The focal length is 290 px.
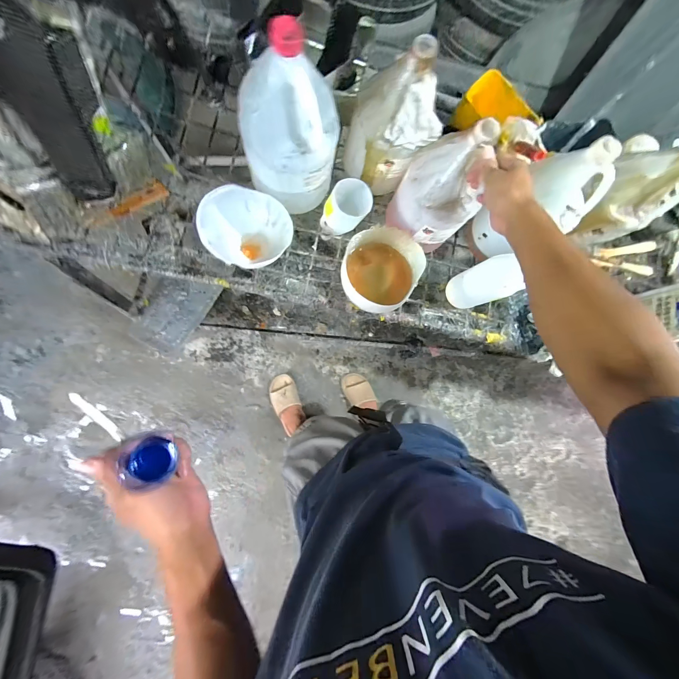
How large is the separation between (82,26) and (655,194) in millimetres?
974

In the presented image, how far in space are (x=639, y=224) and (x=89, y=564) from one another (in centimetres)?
211.5

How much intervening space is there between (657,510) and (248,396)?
4.429ft

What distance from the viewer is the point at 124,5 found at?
41.2 cm

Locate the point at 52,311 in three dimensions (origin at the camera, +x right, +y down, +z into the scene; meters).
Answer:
(-1.337, -0.129, 1.365)

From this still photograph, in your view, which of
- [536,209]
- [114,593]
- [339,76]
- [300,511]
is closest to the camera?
[536,209]

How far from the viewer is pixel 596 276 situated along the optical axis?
30.6 cm

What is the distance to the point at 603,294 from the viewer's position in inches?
11.66

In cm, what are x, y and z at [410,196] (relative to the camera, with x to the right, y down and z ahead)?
(13.4, -27.0, 55.2)

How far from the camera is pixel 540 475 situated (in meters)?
1.484

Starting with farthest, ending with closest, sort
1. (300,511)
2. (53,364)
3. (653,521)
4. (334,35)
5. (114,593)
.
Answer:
(53,364) → (114,593) → (334,35) → (300,511) → (653,521)

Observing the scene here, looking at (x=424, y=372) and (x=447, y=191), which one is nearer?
(x=447, y=191)

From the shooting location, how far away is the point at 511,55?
136.5 cm

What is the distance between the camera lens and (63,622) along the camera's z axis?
1.124 meters

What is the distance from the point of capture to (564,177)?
0.508 m

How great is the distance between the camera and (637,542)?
0.653 ft

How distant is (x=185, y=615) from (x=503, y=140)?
89.4cm

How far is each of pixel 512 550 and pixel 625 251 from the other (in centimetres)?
88.3

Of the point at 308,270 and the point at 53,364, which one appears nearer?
the point at 308,270

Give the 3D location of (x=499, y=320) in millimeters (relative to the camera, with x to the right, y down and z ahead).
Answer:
(397, -47, 724)

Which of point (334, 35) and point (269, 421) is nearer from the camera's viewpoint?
point (334, 35)

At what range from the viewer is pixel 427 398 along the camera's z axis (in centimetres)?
146.6

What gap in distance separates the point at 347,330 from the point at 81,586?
154.0cm
